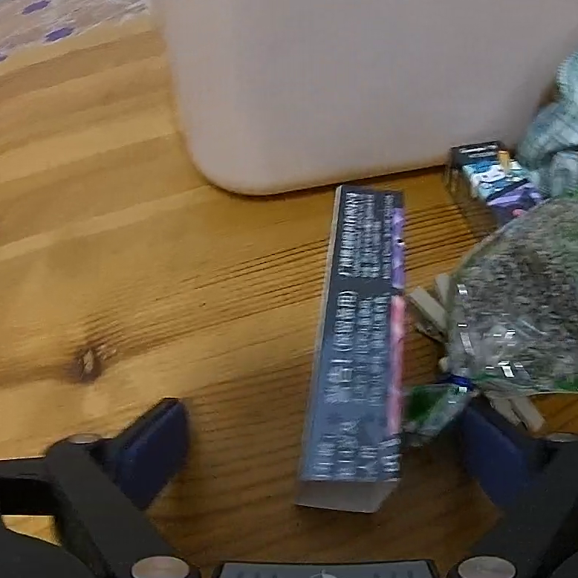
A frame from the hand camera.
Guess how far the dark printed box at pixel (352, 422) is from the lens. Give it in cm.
13.6 cm
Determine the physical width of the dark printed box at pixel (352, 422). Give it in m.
0.024 m
